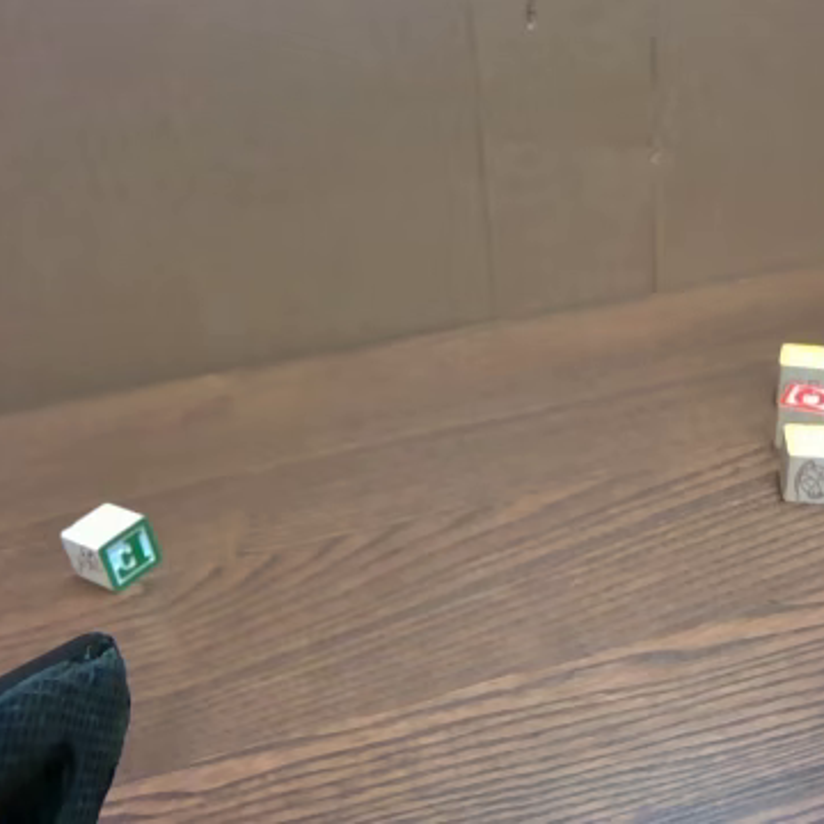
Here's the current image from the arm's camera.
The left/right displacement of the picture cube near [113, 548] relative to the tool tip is 0.191 m left.
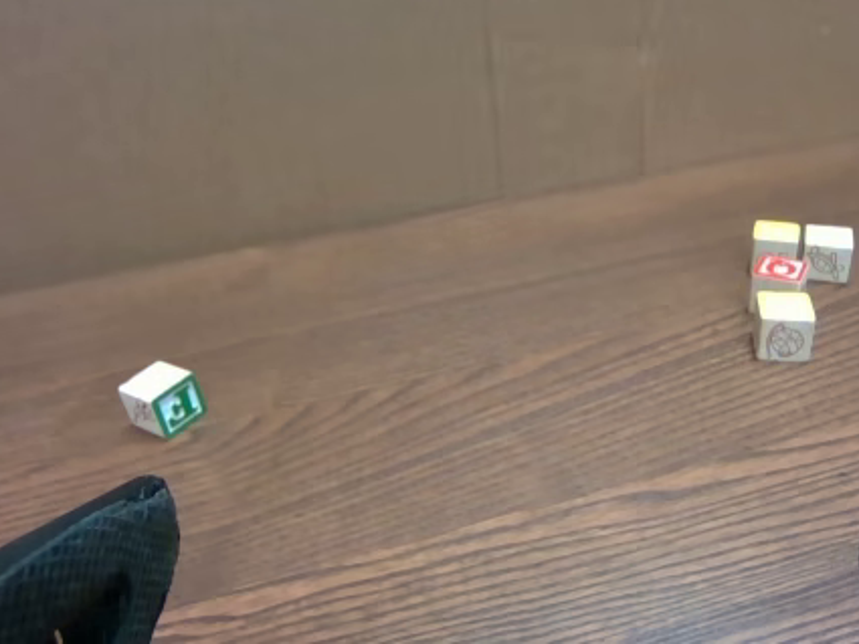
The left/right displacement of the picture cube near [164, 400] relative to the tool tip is 0.191 m left.
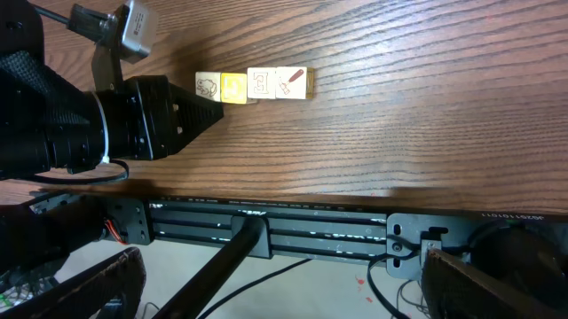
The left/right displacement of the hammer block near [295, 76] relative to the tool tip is 0.012 m right.
